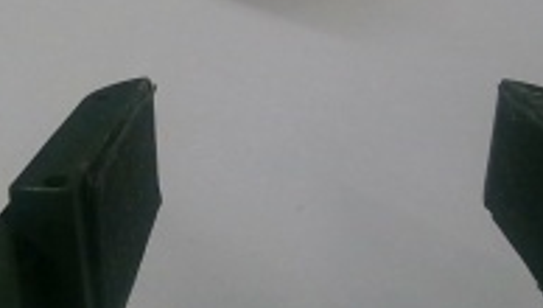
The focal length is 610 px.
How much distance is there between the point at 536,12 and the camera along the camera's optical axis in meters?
0.25

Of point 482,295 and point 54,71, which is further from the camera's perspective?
point 54,71

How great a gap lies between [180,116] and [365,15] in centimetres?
9.5

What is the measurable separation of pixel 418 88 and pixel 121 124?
0.523ft

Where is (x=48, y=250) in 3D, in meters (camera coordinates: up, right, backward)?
(-0.011, -0.025, -0.070)

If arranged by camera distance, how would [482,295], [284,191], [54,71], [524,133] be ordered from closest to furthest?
[524,133] → [482,295] → [284,191] → [54,71]

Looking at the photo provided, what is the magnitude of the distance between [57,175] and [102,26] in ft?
0.67

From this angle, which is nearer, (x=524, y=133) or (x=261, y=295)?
(x=524, y=133)

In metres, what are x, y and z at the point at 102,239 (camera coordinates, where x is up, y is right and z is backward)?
(-0.010, -0.020, -0.073)

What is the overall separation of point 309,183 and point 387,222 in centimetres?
2.7

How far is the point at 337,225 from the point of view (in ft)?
0.59

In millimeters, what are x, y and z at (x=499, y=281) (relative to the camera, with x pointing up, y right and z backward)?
(-34, 61, -165)

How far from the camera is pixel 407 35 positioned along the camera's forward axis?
0.806ft

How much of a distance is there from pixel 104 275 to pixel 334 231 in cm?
11.1

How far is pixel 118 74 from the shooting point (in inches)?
9.24

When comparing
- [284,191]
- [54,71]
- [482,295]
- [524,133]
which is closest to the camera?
[524,133]

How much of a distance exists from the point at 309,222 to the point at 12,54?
5.81 inches

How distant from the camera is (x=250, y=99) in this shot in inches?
8.71

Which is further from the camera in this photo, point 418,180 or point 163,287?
point 418,180

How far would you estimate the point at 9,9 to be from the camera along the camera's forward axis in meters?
0.27

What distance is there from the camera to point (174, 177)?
0.20 meters

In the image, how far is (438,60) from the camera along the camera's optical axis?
233 millimetres

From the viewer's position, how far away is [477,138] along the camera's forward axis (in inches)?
7.98
